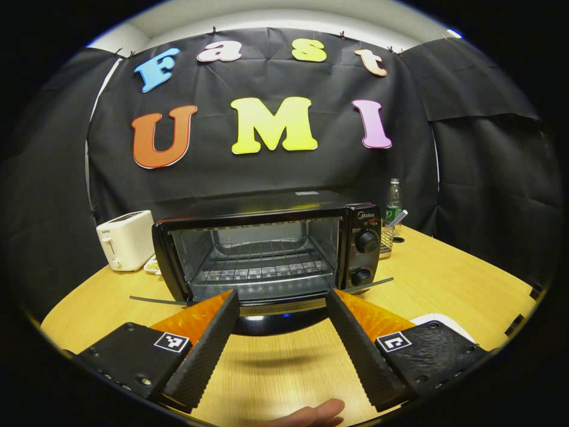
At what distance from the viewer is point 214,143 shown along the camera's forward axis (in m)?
0.627

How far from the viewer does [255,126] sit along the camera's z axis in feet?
2.099

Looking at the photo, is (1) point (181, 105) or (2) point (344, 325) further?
(1) point (181, 105)

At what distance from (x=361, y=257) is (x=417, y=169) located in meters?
0.791

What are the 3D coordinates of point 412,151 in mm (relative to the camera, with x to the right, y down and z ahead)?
(620, -346, 732)

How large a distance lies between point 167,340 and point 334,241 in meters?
0.252

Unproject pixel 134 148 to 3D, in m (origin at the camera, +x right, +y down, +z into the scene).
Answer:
(-0.617, -0.310, 0.565)

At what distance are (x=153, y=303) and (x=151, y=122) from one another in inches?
29.60

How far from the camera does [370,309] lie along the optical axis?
0.105m

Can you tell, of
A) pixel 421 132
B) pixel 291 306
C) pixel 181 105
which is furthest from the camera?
pixel 421 132

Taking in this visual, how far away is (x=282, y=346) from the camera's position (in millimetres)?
197

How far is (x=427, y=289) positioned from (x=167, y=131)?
96.3 cm

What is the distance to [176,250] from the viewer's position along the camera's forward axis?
0.744 ft

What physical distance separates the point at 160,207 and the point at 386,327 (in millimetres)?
776

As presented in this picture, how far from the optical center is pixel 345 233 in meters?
0.249

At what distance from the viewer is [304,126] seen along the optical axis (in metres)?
0.663

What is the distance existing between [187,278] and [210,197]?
0.467 metres

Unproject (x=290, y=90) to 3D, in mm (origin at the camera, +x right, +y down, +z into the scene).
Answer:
(24, -573, 632)

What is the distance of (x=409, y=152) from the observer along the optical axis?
0.730m

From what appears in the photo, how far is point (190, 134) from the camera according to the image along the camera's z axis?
1.987 ft

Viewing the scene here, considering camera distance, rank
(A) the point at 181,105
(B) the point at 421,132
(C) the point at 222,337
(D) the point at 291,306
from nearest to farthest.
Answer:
(C) the point at 222,337 < (D) the point at 291,306 < (A) the point at 181,105 < (B) the point at 421,132

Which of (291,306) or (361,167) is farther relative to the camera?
(361,167)

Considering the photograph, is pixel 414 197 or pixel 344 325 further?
pixel 414 197
